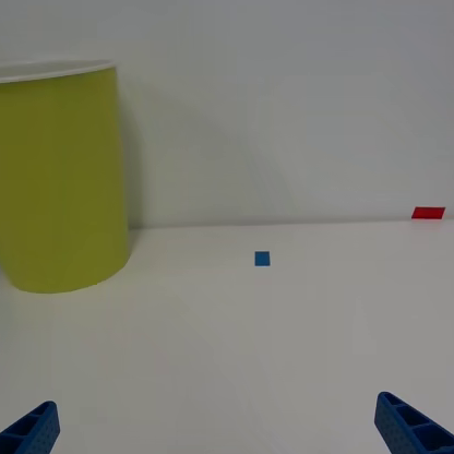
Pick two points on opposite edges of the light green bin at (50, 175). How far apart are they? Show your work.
Actual size ≈ 28.4 cm
Opposite edges: (33, 64), (49, 292)
Size in pixels = √((49 − 33)² + (292 − 64)²) = 229 px
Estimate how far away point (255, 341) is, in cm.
41.0
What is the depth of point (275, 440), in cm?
31.4
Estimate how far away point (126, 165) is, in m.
0.594
